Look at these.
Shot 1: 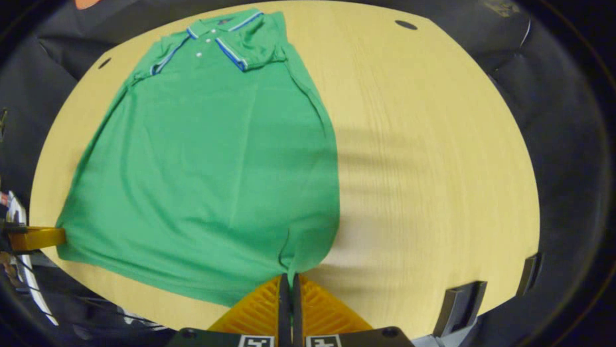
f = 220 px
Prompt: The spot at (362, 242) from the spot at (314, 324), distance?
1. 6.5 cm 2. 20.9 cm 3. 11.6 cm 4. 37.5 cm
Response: 3.

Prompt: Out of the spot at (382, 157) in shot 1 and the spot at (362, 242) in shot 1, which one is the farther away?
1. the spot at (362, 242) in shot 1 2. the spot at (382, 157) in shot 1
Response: 2.

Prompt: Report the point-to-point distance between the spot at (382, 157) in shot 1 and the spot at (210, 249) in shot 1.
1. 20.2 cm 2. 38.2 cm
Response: 1.

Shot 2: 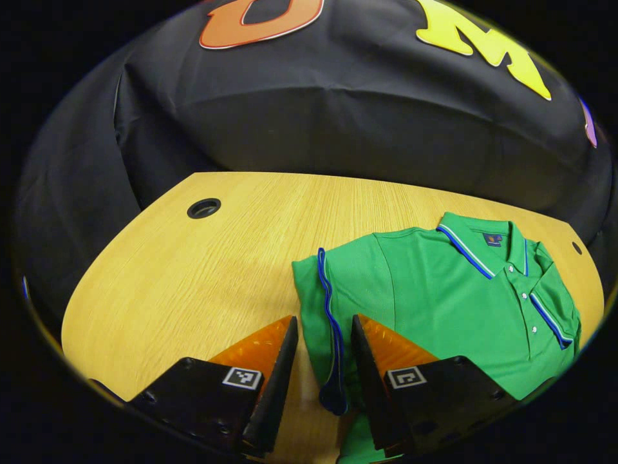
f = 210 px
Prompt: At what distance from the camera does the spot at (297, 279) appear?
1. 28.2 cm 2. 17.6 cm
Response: 2.

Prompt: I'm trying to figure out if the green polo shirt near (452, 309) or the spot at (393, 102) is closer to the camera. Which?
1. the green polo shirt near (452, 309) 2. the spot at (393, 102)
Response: 1.

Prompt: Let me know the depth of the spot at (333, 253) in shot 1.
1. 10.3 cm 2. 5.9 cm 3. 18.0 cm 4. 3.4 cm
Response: 3.

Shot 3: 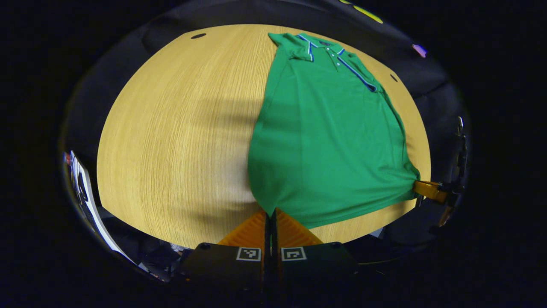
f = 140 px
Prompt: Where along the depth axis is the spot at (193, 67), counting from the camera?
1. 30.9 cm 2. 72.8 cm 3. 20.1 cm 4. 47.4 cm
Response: 3.

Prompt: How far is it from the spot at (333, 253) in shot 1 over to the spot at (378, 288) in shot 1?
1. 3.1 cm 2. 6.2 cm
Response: 2.

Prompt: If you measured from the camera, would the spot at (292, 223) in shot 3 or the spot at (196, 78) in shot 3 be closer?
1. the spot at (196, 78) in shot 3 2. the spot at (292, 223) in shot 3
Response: 2.

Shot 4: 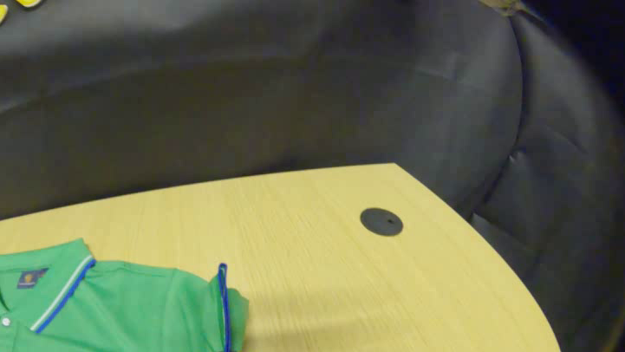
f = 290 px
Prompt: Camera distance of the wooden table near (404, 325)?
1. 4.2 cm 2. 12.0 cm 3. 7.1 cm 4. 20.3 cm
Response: 4.

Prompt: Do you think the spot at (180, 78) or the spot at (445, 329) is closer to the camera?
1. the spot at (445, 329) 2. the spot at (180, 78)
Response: 1.

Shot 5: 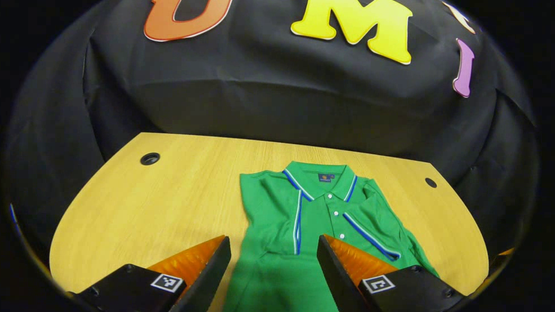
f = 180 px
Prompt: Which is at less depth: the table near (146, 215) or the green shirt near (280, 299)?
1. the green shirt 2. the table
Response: 1.

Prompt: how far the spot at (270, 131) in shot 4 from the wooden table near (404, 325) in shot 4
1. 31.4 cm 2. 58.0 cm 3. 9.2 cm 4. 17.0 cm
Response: 1.

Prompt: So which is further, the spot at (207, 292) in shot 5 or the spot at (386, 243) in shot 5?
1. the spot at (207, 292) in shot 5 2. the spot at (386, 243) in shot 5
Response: 2.

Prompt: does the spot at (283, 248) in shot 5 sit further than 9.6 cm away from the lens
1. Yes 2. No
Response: 1.

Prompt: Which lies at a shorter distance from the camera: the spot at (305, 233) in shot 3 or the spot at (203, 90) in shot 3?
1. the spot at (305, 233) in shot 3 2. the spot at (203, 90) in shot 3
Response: 1.

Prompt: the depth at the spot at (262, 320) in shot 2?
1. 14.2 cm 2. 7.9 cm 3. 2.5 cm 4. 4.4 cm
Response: 1.

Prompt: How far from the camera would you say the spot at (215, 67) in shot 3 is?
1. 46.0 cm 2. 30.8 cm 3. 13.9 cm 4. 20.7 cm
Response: 4.

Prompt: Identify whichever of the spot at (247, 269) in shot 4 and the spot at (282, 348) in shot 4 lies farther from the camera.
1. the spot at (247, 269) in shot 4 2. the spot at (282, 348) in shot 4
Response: 1.

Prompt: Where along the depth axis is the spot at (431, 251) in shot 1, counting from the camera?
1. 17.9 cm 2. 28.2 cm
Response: 1.

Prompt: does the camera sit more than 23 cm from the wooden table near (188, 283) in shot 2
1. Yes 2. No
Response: 2.

